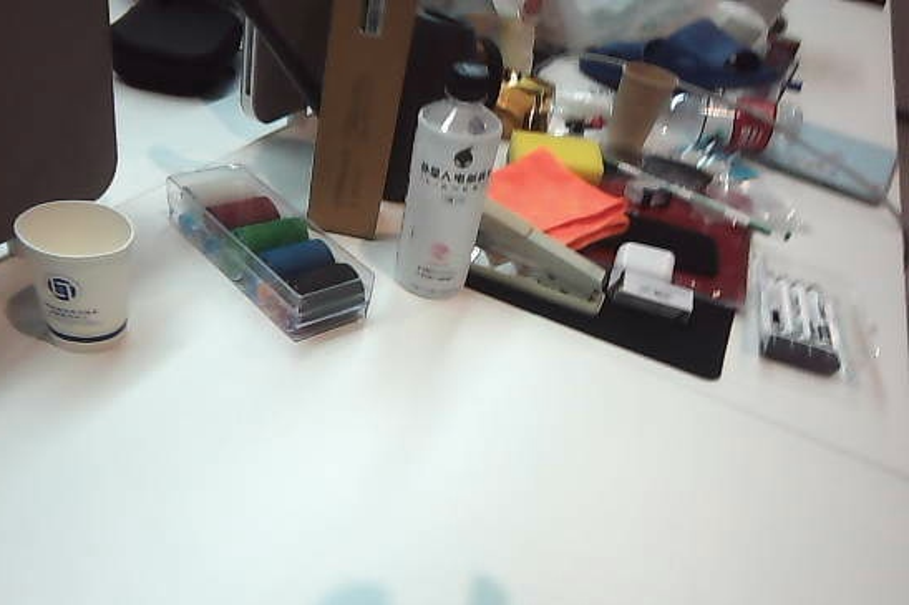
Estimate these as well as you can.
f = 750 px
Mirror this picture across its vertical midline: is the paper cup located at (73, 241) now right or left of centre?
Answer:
Right
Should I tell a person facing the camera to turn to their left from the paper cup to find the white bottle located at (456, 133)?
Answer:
Yes
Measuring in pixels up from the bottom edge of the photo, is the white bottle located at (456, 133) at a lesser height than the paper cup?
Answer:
No
